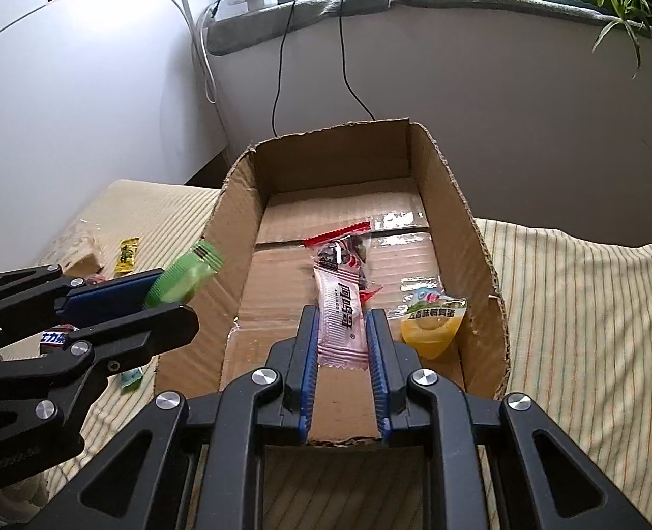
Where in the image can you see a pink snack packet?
(341, 308)

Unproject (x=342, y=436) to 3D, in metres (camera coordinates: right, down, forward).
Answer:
(0.008, 0.097, 0.158)

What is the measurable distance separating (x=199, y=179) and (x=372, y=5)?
596 millimetres

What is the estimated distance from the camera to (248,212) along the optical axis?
27.5 centimetres

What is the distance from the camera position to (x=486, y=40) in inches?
13.06

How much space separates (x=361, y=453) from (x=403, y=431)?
108 mm

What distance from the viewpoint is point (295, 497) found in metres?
0.142

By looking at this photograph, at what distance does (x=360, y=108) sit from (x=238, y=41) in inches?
11.62

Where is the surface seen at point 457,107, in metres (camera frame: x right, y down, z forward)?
(0.218, -0.259, 0.440)

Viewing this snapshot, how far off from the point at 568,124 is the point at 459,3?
0.859ft

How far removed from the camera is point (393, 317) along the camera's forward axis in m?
0.201

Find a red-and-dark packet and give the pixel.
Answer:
(346, 245)

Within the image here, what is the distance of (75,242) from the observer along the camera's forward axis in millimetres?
293

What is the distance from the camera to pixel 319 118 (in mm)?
569

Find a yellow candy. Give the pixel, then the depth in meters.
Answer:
(128, 255), 0.306 meters

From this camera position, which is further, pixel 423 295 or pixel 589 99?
pixel 589 99

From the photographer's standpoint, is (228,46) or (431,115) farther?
(228,46)

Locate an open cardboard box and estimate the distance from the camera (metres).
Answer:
(236, 222), 0.255 metres

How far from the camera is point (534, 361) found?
0.162 m

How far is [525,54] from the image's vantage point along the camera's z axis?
316 millimetres

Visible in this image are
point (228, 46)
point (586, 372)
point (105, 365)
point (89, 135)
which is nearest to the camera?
point (105, 365)

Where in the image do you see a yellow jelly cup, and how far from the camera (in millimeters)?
(432, 324), 168 millimeters
